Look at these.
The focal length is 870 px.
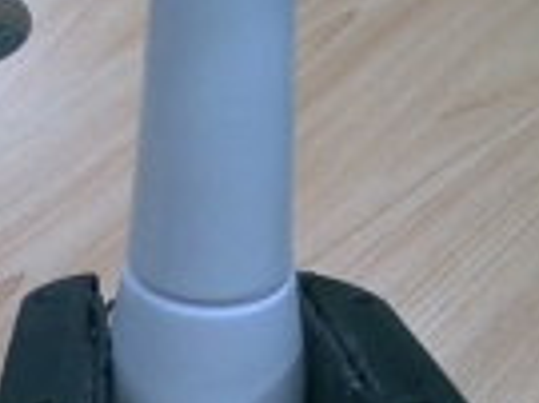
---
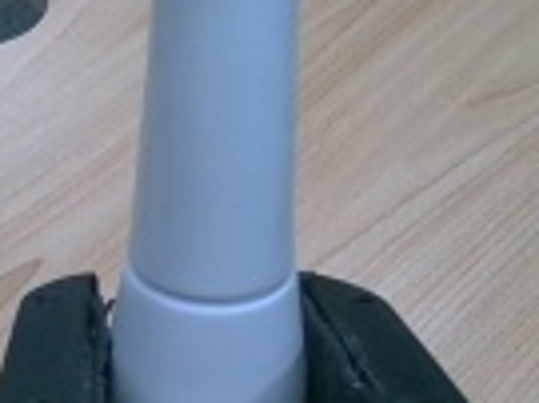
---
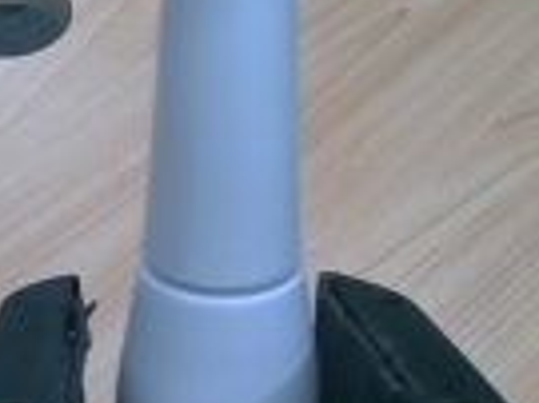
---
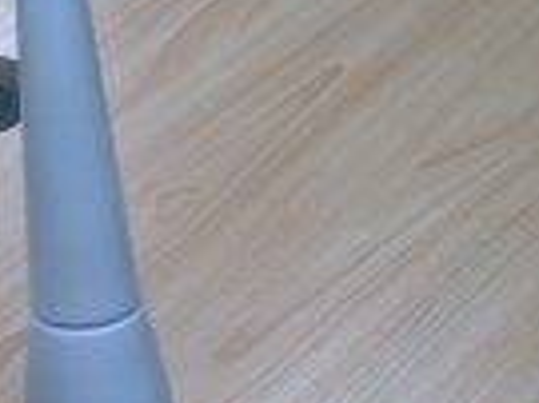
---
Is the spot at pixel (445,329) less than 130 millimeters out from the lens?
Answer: Nope
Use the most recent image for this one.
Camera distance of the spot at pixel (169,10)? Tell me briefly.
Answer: It's about 396 millimeters away.
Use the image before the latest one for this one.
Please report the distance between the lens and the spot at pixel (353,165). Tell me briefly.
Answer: Around 293 millimeters.
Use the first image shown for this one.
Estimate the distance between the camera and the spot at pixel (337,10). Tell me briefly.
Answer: Roughly 355 millimeters.
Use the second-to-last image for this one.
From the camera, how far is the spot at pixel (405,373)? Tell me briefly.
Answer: It's 82 millimeters away.
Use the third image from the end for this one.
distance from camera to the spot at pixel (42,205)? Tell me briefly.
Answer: Roughly 261 millimeters.
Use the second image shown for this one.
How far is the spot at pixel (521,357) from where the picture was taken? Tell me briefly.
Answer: Around 258 millimeters.
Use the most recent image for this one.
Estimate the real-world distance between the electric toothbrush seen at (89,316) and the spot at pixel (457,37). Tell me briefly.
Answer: Approximately 314 millimeters.
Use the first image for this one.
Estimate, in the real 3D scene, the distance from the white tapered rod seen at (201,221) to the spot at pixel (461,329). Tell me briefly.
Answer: Roughly 194 millimeters in a straight line.
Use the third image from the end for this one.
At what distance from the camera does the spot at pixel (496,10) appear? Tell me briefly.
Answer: Its depth is about 355 millimeters.
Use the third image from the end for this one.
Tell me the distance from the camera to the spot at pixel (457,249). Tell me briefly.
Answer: I'd say 278 millimeters.
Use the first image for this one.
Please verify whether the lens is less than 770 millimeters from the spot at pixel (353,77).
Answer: Yep
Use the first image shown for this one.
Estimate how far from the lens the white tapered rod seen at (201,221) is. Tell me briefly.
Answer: I'd estimate 84 millimeters.
